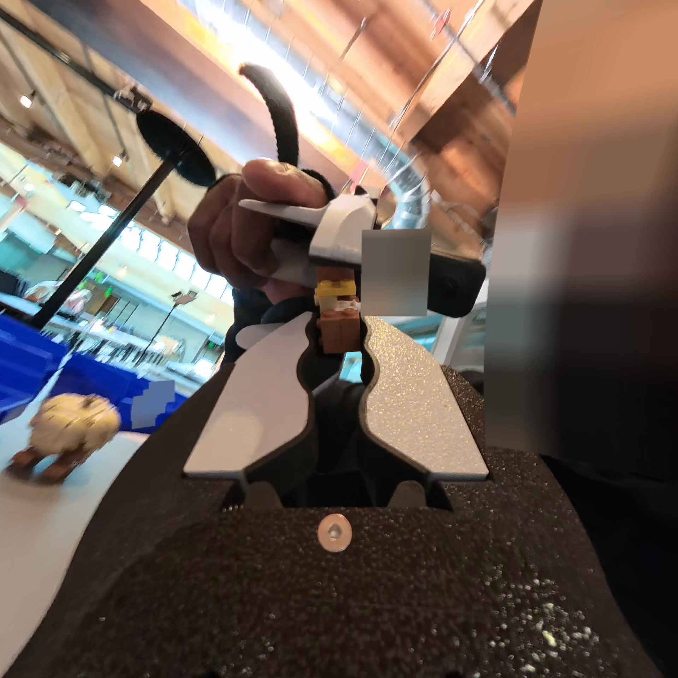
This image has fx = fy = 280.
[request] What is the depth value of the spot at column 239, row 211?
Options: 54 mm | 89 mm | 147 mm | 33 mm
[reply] 147 mm
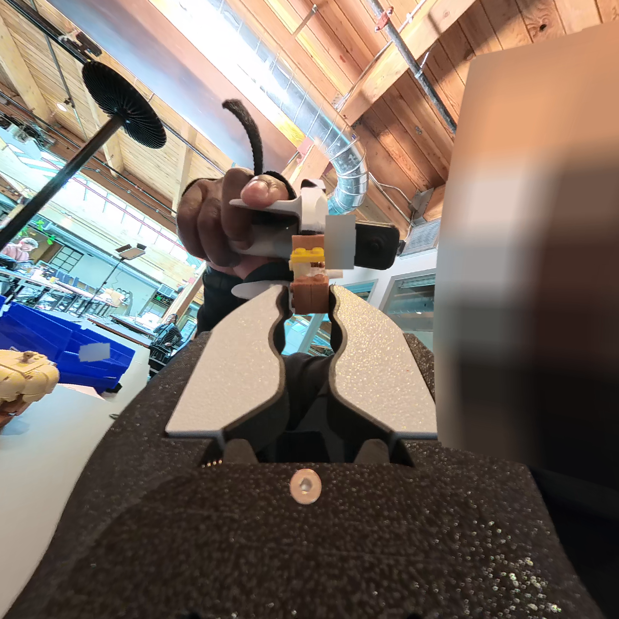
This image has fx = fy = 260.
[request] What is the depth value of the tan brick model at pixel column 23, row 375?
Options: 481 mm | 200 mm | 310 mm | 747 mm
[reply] 310 mm
